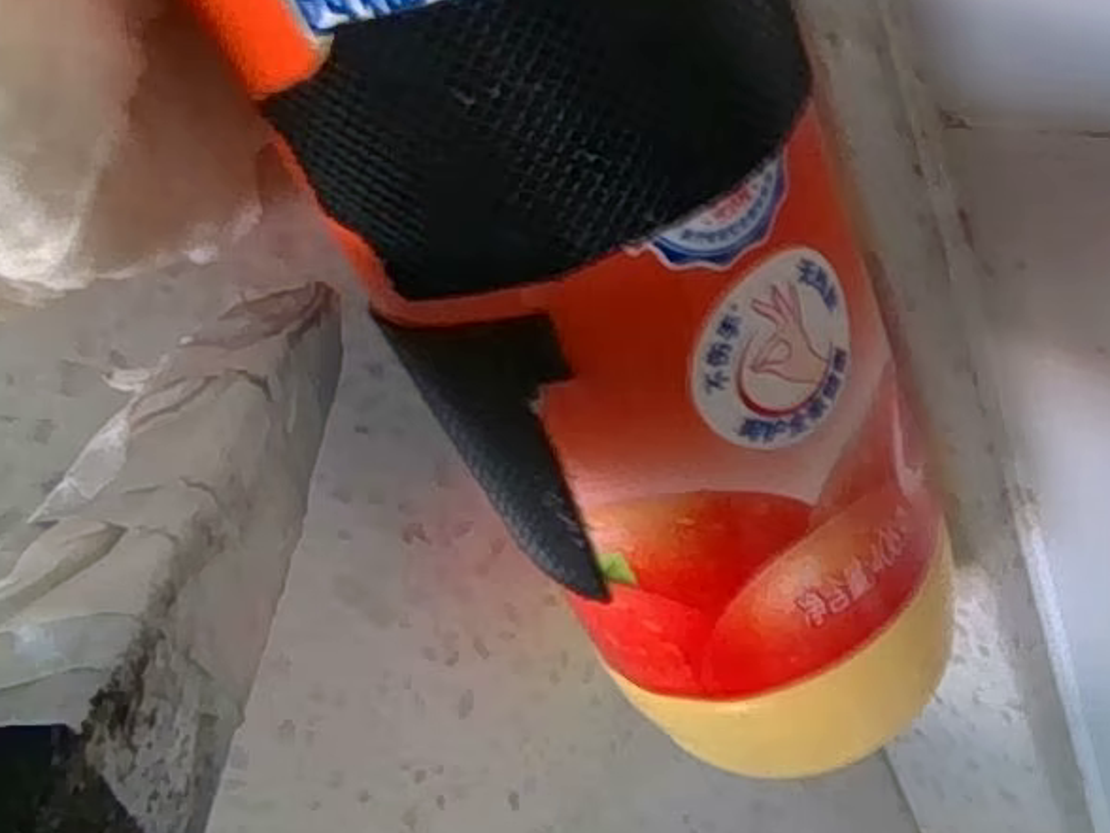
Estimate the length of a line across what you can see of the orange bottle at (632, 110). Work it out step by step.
True span ~ 4.9 cm
Edges: (363, 276), (789, 14)
Apparent span = sqrt((789 - 363)**2 + (276 - 14)**2) = 500 px
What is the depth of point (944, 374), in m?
0.184
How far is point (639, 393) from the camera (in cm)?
12.4
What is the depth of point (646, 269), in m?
0.116
